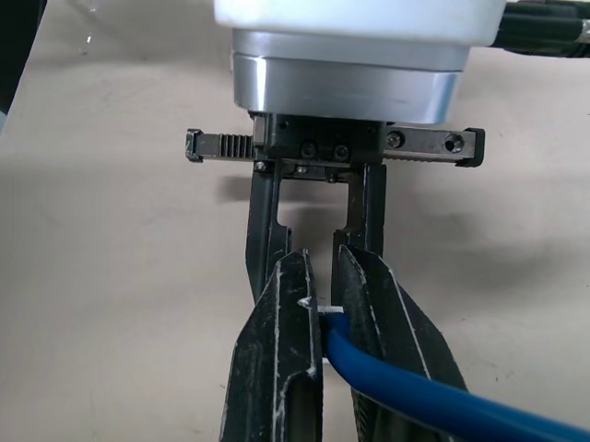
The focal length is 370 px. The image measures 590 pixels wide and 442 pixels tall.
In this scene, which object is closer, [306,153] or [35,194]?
[306,153]

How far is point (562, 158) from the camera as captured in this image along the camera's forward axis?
16.5 cm

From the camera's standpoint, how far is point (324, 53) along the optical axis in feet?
0.23

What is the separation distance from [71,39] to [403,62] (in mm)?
209

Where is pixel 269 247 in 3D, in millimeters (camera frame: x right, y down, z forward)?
(-7, 9, 120)

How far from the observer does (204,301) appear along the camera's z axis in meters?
0.15

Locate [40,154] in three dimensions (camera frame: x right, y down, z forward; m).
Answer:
(-0.120, -0.032, 0.172)

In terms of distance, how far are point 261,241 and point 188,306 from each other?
48 millimetres

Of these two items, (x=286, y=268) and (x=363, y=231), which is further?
(x=363, y=231)

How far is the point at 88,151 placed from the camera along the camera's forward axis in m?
0.17

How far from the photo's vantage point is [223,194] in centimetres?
16.2

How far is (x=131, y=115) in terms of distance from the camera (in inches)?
7.13

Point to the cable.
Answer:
[406,391]

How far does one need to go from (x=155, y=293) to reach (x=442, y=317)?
115mm

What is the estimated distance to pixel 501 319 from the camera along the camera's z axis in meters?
0.14

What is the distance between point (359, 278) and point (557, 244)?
123 mm

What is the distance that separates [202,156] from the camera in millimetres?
142

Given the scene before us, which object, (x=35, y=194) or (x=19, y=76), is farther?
(x=19, y=76)
